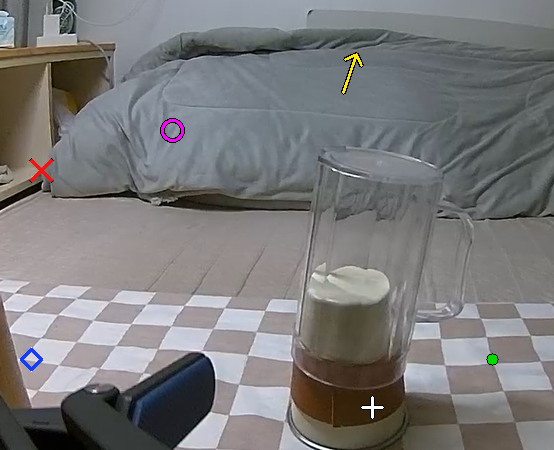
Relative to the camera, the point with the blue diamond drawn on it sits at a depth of 0.420 m.
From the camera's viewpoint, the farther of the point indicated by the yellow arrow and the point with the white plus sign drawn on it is the point indicated by the yellow arrow.
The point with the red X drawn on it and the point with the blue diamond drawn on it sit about 0.867 m from each other.
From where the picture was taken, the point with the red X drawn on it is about 1.181 m away.
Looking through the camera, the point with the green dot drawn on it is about 0.395 m away.
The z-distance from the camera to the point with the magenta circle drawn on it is 1.071 m.
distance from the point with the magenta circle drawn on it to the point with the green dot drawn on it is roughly 0.830 m
